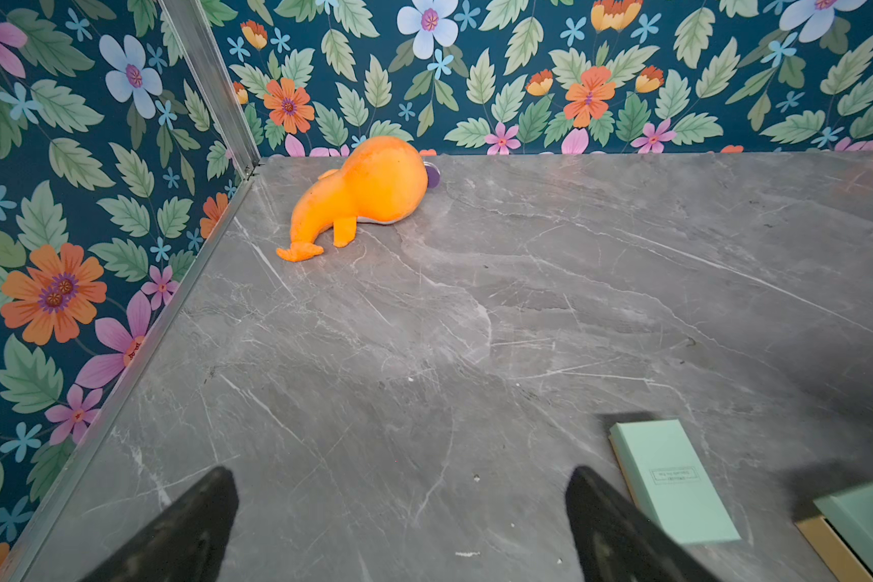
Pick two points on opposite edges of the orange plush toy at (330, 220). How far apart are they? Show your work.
Real size ≈ 22.0 cm
Edges: (283, 258), (418, 153)
Size in the image = √((418 − 283)² + (258 − 153)²) = 171 px
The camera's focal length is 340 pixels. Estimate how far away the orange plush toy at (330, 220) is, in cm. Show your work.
Distance from the camera = focal length × real size / size in the image = 340 × 22.0 / 171 = 43.7 cm
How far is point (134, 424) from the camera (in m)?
0.342
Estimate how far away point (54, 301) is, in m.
0.361
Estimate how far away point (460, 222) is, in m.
0.485
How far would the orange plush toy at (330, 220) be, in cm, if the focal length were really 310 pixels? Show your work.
Distance from the camera = focal length × real size / size in the image = 310 × 22.0 / 171 = 39.9 cm
